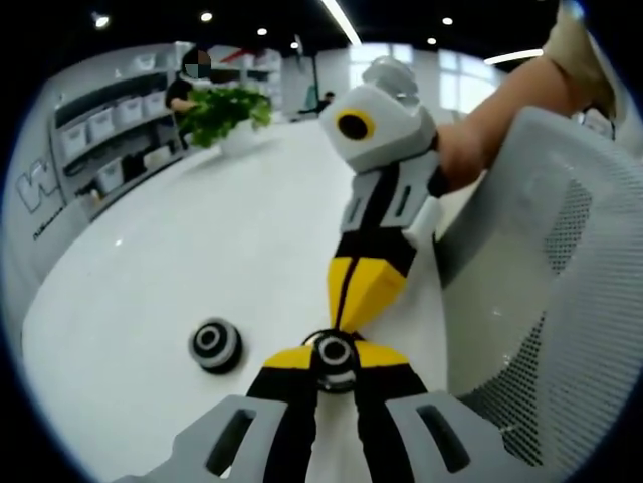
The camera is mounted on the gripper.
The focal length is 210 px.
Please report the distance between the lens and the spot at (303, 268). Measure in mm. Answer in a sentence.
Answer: From the lens, the spot at (303, 268) is about 208 mm away.
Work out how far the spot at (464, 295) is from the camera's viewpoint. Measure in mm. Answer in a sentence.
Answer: The spot at (464, 295) appears at a camera distance of 176 mm.
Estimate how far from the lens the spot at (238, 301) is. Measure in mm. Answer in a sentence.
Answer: From the lens, the spot at (238, 301) is about 180 mm away.
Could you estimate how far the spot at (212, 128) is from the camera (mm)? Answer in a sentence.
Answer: The distance from the camera to the spot at (212, 128) comes out to 570 mm.
